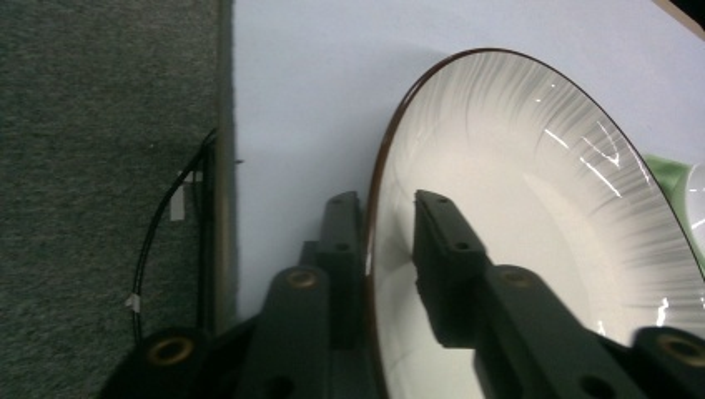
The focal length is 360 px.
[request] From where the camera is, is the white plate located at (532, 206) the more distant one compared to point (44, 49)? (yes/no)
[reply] No
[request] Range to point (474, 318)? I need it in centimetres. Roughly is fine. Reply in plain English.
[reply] Looking through the camera, point (474, 318) is about 7 centimetres away.
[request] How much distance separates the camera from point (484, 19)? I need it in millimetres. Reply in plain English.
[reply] The camera sees point (484, 19) at a depth of 194 millimetres.
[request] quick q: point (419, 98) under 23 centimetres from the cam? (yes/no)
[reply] Yes
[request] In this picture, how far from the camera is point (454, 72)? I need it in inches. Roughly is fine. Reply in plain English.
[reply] Measured from the camera, point (454, 72) is 5 inches away.
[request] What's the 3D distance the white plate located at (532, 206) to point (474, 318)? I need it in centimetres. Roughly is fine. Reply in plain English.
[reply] The actual distance between the white plate located at (532, 206) and point (474, 318) is close to 11 centimetres.
